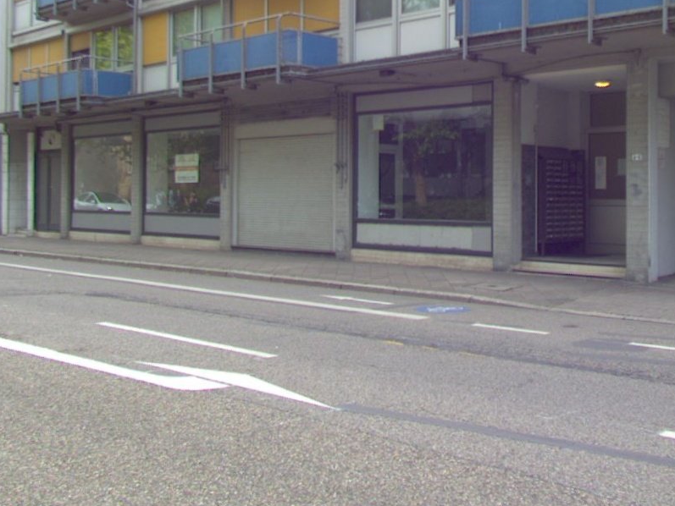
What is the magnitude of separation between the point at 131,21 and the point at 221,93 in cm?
630

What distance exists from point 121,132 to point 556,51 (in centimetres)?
1444

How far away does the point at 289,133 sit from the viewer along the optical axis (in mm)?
18582

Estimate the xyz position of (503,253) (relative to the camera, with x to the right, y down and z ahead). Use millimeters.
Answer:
(2883, 15, 14446)

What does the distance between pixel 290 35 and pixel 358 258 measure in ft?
14.8

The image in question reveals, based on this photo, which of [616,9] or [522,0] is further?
[522,0]

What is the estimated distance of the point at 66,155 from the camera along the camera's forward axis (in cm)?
2587

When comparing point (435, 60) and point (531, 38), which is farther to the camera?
point (435, 60)

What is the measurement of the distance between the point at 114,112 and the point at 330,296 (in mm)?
12962

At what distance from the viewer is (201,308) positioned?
37.9ft

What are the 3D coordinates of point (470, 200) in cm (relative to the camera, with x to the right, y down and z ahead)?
(431, -166, 2698)

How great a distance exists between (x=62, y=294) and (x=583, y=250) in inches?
364

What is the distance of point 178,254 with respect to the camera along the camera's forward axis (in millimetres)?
20933

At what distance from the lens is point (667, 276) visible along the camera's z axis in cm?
1318

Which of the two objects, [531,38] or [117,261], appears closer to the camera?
[531,38]

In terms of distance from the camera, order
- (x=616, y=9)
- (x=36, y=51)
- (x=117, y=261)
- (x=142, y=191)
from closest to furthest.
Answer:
1. (x=616, y=9)
2. (x=117, y=261)
3. (x=142, y=191)
4. (x=36, y=51)

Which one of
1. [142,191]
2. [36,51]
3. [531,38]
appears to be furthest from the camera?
[36,51]

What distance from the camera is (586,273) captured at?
44.8 feet

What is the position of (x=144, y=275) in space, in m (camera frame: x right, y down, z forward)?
(-3.74, 0.40, 17.15)

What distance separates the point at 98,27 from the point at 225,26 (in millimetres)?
5994

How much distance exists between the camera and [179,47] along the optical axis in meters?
18.8

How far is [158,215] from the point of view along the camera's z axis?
22.8 meters

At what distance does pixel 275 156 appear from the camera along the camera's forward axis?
1908 cm
